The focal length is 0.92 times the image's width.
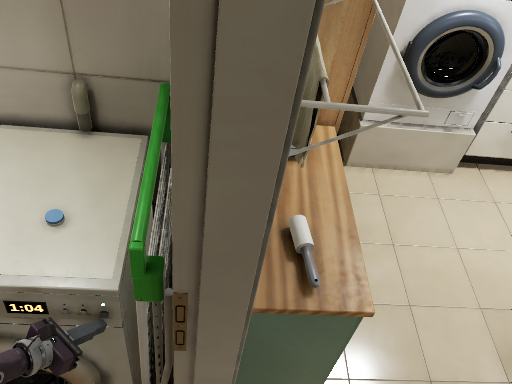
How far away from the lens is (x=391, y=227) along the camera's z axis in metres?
2.396

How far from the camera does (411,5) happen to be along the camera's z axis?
2.012 meters

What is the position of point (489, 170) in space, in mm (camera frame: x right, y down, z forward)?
(1384, -127, 2799)

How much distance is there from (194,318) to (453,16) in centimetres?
180.8

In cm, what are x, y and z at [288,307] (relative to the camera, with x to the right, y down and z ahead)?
(8.2, 29.2, 119.2)

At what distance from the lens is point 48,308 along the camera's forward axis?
1.068 meters

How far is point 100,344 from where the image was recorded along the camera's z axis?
1.186 meters

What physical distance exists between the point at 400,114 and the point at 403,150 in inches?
69.07

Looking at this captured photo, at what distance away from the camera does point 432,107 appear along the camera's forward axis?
2414 millimetres

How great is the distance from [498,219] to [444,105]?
690 mm

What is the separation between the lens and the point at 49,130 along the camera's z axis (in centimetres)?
134.5

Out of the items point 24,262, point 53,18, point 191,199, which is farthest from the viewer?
point 53,18

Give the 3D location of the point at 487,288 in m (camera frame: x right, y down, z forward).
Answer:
(1.083, 0.452, 2.210)

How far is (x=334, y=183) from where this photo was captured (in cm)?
151.8

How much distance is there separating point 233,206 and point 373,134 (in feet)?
6.679

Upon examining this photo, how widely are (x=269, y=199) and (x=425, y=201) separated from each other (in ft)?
7.099

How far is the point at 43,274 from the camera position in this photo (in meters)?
1.032

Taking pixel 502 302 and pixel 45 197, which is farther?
pixel 502 302

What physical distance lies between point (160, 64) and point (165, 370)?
0.826 metres

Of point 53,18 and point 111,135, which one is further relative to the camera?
point 111,135

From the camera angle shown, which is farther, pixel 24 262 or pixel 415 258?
pixel 415 258

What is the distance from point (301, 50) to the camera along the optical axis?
1.433 feet

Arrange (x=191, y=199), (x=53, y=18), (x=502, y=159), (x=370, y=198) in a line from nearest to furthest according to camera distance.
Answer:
1. (x=191, y=199)
2. (x=53, y=18)
3. (x=370, y=198)
4. (x=502, y=159)
